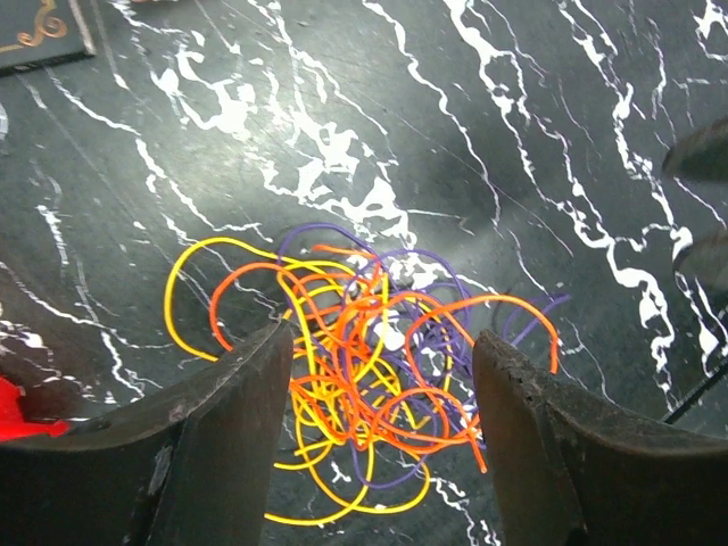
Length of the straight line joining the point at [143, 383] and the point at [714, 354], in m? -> The distance is about 0.368 metres.
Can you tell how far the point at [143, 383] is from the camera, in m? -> Close to 0.240 metres.
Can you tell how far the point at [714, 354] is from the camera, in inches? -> It's 13.2 inches away.
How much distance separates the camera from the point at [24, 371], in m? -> About 0.226 metres.
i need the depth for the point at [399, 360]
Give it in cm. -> The camera is 27.0 centimetres from the point at [399, 360].
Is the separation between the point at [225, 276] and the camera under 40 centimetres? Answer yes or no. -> Yes.
